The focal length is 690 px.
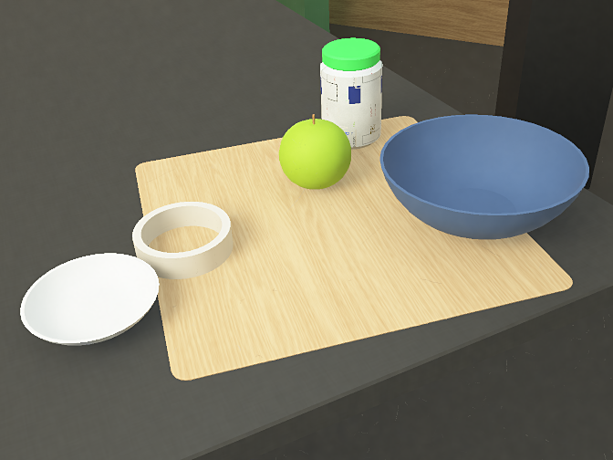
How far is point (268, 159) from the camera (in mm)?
787

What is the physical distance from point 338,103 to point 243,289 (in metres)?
0.267

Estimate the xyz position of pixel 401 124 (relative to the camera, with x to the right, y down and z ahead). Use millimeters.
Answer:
(116, -129, 842)

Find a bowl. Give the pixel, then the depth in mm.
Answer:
[89,298], 591 mm

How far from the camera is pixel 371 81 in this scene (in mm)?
750

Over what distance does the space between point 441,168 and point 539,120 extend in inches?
58.77

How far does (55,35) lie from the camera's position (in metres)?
1.182

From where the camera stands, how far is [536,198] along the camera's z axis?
0.674 meters

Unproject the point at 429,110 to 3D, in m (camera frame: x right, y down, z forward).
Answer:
(0.155, -0.150, 0.870)

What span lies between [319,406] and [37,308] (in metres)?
0.255

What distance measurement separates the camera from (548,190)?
0.669 meters

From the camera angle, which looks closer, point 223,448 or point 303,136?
point 223,448

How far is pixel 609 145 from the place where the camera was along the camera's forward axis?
8.551 ft

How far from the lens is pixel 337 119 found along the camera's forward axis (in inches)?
30.43

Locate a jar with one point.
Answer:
(352, 88)

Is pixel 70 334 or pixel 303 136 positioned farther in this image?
pixel 303 136

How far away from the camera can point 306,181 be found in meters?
0.698

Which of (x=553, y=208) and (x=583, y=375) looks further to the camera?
(x=583, y=375)

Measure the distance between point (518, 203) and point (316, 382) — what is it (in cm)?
29.9
